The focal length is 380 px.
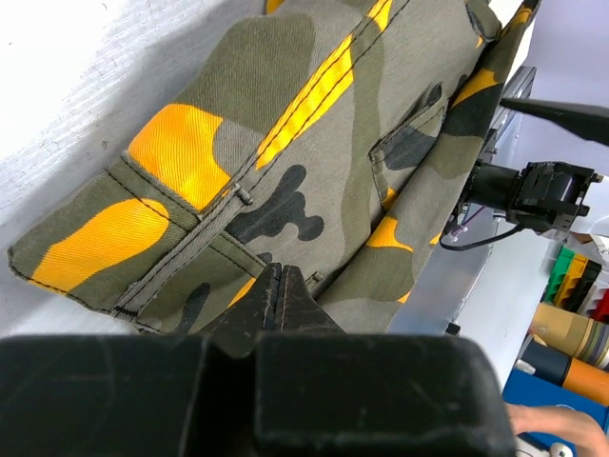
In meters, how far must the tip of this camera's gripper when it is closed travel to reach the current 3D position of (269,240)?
0.015

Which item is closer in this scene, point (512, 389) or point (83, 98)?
point (83, 98)

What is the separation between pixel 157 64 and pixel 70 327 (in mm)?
110

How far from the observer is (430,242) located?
0.197 m

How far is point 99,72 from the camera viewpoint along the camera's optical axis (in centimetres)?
12.8

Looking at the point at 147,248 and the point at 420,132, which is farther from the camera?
the point at 420,132

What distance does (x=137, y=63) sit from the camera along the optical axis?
136mm

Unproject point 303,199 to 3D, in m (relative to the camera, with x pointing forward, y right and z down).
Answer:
(0.150, 0.002, -0.013)

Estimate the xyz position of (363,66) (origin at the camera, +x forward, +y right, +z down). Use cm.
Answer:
(13.7, 2.4, -6.1)

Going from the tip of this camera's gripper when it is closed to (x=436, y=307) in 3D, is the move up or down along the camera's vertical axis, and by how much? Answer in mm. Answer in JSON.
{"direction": "down", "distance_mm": 127}

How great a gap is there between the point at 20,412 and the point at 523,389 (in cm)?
269.0

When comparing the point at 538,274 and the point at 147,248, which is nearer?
the point at 147,248

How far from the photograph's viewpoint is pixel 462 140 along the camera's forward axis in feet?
0.633

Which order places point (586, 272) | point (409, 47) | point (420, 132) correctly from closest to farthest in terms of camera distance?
point (409, 47) < point (420, 132) < point (586, 272)

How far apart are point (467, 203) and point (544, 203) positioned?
0.152m

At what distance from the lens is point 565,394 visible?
211.8 centimetres

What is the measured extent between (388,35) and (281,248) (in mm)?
93

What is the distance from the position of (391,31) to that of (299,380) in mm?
140

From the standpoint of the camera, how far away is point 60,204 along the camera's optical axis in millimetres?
132

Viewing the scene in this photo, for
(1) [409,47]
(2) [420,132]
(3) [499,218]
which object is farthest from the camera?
(3) [499,218]

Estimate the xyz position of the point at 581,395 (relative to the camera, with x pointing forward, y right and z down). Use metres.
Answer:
(2.123, 1.634, 0.938)

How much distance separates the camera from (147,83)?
5.60 inches

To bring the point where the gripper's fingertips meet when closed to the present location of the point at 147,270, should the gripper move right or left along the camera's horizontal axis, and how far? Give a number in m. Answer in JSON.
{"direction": "left", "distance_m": 0.044}

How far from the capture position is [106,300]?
0.121m

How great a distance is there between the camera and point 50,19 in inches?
4.42

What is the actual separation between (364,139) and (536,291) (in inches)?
114.02

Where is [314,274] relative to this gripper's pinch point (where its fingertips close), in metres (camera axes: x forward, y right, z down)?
(0.041, 0.014, 0.005)
